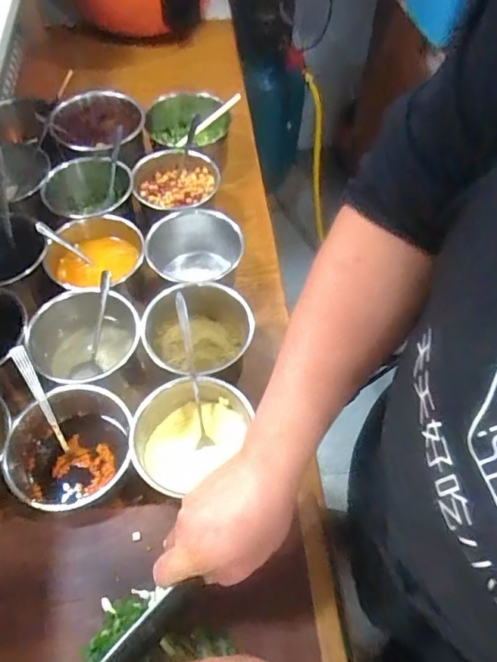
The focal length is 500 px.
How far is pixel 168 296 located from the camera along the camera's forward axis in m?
0.651

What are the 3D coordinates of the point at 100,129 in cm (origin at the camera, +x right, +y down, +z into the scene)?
(-25.4, -34.7, 86.1)

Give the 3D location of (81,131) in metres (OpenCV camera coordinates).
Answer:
(-0.284, -0.339, 0.853)

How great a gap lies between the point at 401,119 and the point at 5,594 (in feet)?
1.785

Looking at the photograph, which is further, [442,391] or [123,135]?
[123,135]

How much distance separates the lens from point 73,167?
763 mm

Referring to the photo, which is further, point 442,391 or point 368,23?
point 368,23

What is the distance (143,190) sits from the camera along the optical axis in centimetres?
76.4

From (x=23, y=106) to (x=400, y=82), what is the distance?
1.083 metres

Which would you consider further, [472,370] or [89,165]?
[89,165]

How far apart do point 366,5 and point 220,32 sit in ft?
2.212

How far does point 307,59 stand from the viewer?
4.907ft

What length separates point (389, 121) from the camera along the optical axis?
1.250 ft

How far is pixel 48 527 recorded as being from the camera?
51.0cm

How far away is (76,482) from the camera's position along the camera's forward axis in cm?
56.4

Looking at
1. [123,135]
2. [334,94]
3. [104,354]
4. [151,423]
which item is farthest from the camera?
[334,94]

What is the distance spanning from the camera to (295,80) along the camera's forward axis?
154.3 centimetres

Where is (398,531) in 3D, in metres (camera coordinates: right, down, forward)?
(0.113, 0.151, 0.377)

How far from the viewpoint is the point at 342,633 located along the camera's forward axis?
1.554 feet

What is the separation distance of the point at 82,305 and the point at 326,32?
4.006 ft

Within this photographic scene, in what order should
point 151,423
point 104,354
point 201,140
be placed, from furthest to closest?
1. point 201,140
2. point 104,354
3. point 151,423

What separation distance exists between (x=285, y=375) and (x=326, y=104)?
5.281 feet

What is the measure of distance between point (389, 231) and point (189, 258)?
42.9 cm
